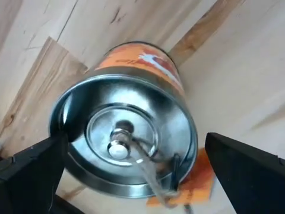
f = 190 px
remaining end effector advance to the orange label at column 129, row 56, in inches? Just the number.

0.7

